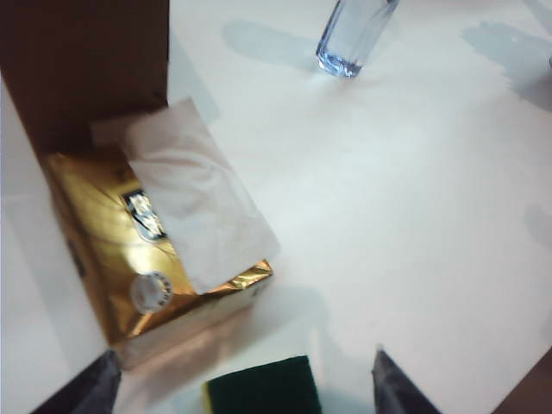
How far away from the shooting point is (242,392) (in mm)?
240

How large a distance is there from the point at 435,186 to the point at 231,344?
0.279m

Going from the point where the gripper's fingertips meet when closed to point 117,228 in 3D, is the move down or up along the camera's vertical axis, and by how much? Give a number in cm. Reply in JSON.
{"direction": "up", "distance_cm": 2.6}

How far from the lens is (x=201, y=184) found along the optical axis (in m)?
0.270

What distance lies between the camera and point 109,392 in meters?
0.092

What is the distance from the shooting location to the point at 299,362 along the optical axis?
0.848ft

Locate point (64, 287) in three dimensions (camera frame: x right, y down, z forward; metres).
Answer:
(-0.149, 0.054, 0.268)

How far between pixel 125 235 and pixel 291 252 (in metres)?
0.143

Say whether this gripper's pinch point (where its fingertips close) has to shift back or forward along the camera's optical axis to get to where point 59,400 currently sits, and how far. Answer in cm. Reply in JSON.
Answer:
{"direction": "back", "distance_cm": 1.7}

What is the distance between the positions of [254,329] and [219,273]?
7.2cm

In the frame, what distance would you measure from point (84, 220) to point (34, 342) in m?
0.086

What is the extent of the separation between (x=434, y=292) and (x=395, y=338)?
64 millimetres

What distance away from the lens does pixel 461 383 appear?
0.315 meters

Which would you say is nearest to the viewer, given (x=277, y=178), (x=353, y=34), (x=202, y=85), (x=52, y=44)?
(x=52, y=44)

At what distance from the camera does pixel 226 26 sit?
46.8cm

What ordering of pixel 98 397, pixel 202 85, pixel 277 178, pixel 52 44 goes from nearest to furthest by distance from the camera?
pixel 98 397 < pixel 52 44 < pixel 277 178 < pixel 202 85

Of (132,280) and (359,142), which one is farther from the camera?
(359,142)

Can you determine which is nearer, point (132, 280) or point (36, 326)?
point (132, 280)

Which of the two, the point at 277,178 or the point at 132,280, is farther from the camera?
the point at 277,178

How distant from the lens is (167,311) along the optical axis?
0.727 ft

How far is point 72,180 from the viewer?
0.246 m

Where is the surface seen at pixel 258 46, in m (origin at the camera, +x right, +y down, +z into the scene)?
(-0.030, -0.193, 0.467)

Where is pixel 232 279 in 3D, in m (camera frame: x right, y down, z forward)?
(-0.032, 0.045, 0.246)

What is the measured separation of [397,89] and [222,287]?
1.248 feet

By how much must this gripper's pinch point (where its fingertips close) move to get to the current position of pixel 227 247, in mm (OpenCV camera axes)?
(-27, -12, 160)

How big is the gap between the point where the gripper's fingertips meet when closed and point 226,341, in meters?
0.197

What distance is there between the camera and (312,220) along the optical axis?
357mm
